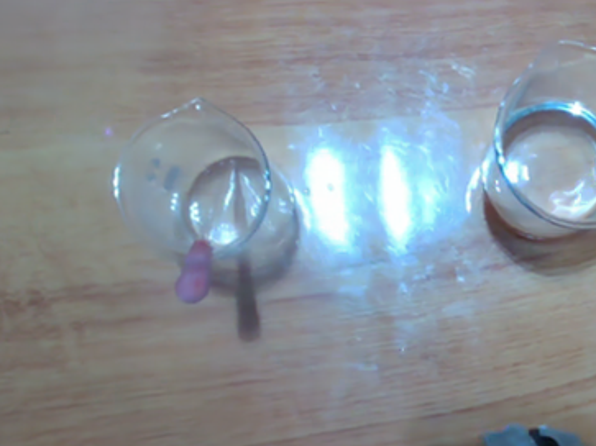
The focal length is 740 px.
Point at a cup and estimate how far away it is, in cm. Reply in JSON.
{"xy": [585, 133], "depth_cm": 42.3}
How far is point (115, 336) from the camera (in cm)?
43.1
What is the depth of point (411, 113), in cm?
43.2
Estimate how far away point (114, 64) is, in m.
0.434
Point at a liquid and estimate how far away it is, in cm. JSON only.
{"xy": [229, 189], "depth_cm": 43.2}
